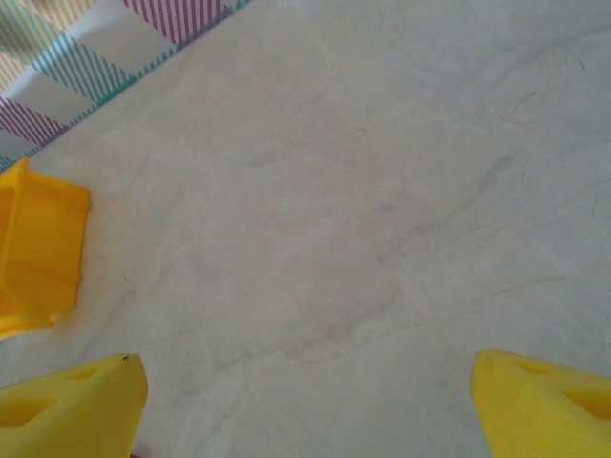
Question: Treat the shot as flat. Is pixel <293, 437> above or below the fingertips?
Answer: below

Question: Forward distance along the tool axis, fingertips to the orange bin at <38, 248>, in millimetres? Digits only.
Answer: 275

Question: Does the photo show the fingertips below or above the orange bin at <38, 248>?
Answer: below

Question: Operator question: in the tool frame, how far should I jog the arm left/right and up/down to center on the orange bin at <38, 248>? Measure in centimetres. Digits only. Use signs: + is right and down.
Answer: -28.0, 11.8

